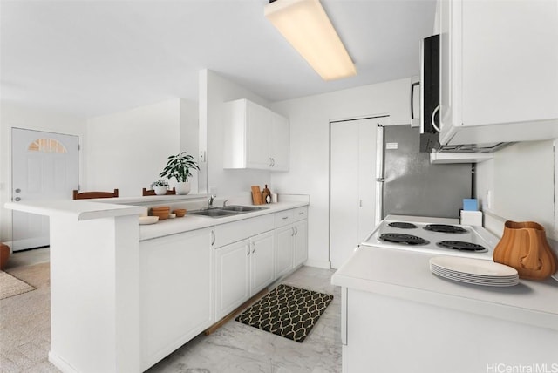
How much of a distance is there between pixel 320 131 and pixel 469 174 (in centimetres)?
185

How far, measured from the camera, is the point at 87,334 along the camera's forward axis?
56.1 inches

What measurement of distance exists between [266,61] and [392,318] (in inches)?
97.1

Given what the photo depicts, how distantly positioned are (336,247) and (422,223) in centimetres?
165

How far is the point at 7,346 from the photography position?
5.91ft

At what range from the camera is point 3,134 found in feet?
13.2

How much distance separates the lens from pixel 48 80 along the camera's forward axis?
307 centimetres

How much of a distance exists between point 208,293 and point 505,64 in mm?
2001

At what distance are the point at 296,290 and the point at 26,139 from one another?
5.01 meters

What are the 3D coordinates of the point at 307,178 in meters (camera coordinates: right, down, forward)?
(0.40, -0.12, 3.63)

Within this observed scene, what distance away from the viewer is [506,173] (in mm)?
1419

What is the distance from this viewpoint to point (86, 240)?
1.40m

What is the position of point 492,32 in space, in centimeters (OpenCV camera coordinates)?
(59, -43, 71)

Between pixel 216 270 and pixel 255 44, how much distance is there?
6.35 ft

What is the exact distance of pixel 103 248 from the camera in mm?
1314

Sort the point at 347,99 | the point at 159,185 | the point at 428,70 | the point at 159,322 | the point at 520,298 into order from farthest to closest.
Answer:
the point at 347,99, the point at 159,185, the point at 159,322, the point at 428,70, the point at 520,298

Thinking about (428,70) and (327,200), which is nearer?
(428,70)

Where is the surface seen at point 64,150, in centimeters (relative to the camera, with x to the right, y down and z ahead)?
(-397, -67, 475)

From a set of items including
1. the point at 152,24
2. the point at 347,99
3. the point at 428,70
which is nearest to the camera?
the point at 428,70

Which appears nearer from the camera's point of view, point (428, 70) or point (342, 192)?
point (428, 70)

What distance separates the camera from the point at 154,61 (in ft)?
8.50

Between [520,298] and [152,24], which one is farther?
[152,24]

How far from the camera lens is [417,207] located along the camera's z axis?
2.27 metres
